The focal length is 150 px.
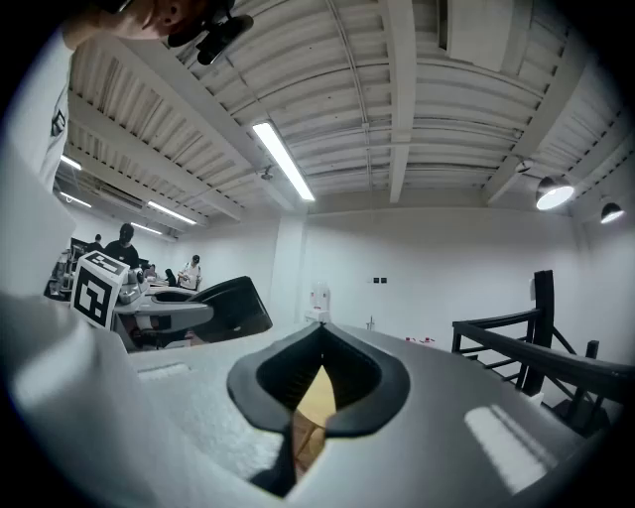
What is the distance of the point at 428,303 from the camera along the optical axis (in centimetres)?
186.9

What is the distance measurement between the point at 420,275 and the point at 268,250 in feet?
8.91

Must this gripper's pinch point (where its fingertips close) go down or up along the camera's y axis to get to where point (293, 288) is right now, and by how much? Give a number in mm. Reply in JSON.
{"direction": "down", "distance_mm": 514}

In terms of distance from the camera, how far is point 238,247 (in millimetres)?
3226

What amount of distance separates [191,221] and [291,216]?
255.2 cm

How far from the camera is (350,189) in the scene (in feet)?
8.04

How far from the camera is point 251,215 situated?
3297mm

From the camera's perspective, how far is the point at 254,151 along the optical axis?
1.61 m

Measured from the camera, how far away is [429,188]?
212.1cm

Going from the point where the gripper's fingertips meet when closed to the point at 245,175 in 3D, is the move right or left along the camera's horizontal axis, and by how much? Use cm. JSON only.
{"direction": "left", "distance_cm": 95.0}

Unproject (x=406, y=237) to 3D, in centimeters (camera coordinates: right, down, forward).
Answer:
(133.7, -23.6, 215.8)

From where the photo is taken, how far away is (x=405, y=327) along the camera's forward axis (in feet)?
6.24

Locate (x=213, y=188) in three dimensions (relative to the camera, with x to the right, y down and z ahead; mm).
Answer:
(-1647, -1003, 1946)

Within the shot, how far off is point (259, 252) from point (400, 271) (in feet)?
8.62

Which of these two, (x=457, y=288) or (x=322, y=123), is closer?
(x=322, y=123)

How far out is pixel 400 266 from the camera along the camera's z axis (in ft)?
6.94

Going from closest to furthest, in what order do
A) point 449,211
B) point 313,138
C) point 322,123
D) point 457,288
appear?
point 322,123 → point 313,138 → point 457,288 → point 449,211

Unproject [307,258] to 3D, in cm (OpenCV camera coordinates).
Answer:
(-22.9, 9.9, 259.6)

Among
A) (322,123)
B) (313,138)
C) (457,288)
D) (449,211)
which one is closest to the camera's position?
(322,123)

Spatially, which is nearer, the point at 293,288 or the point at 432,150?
the point at 432,150

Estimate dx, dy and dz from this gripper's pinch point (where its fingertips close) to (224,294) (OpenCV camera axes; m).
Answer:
(-0.131, 0.007, 0.087)

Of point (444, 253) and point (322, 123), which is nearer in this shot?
point (322, 123)

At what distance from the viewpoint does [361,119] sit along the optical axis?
1249mm

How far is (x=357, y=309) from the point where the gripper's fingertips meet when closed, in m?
2.30

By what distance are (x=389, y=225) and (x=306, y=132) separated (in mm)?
1785

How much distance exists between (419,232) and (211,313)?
8.512ft

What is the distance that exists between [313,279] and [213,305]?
233.8 cm
